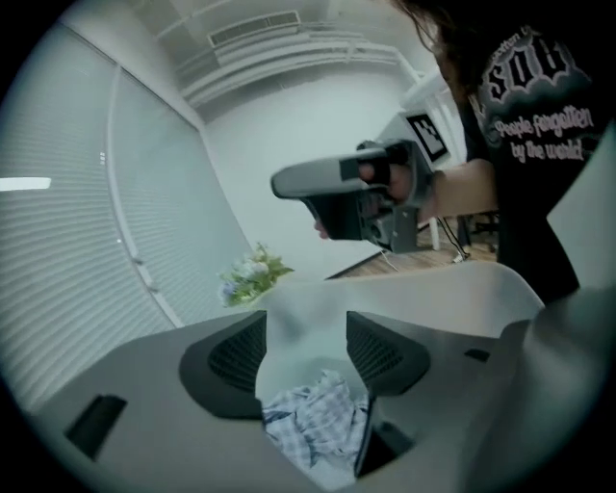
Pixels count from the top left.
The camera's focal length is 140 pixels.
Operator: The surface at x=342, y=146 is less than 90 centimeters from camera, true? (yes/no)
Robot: No.
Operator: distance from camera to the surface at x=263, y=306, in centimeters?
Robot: Approx. 27.0 centimeters.
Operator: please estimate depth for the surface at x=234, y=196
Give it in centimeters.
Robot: Approx. 134.8 centimeters.
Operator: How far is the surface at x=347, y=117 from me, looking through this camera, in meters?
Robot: Approx. 1.397 meters.
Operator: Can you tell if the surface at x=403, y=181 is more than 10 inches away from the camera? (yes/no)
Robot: No.
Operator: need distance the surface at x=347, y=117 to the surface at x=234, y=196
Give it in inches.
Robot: Approx. 63.7 inches.
